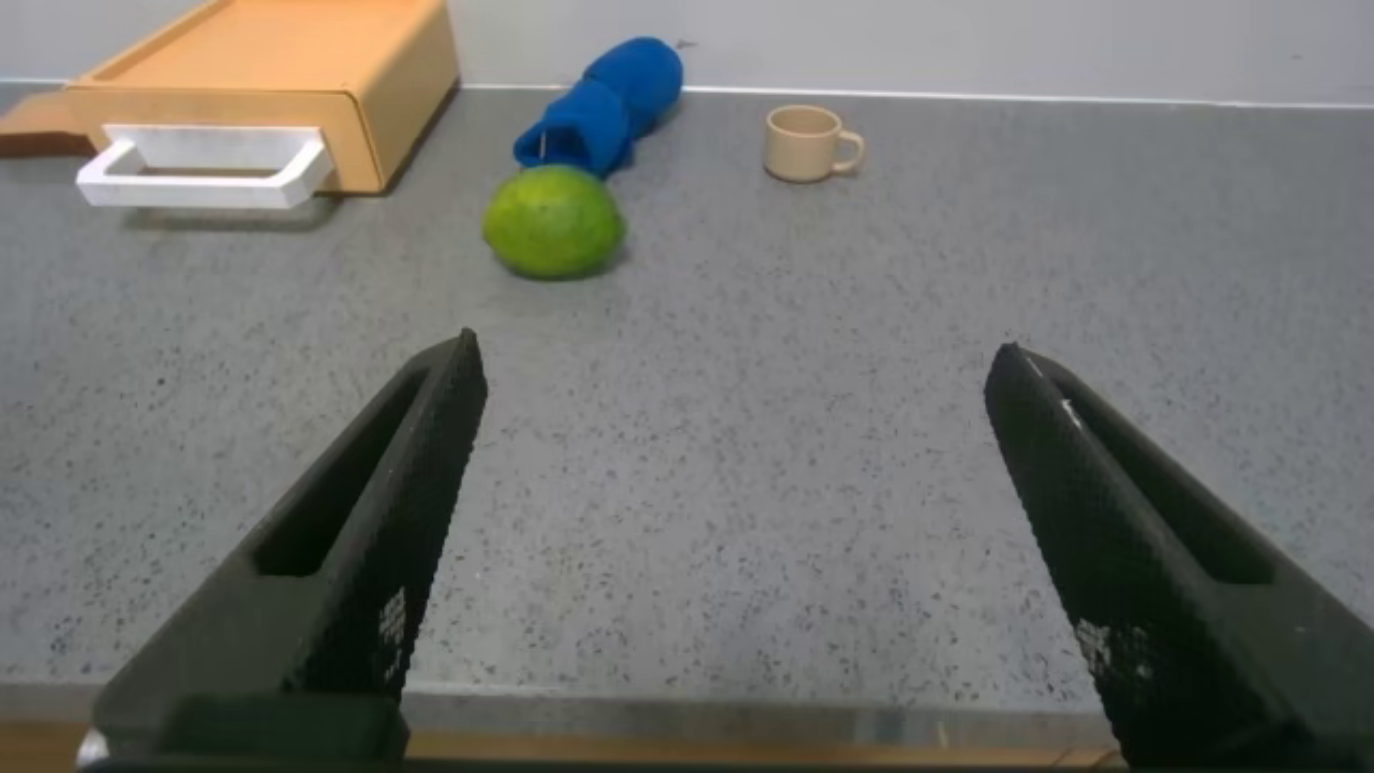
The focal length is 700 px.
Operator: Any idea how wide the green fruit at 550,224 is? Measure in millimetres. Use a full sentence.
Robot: A gripper closing on the green fruit at 550,224 needs an opening of about 82 millimetres.
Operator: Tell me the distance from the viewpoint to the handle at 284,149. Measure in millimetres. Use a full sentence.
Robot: The handle at 284,149 is at a depth of 472 millimetres.
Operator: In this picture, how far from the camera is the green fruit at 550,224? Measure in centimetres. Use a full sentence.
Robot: Along the camera's viewing axis, the green fruit at 550,224 is 40.2 centimetres out.
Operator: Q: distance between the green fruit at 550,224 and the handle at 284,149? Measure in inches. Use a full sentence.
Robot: The green fruit at 550,224 and the handle at 284,149 sit about 8.6 inches from each other.
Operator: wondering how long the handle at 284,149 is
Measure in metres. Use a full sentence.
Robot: The longest visible dimension of the handle at 284,149 is 0.156 metres.
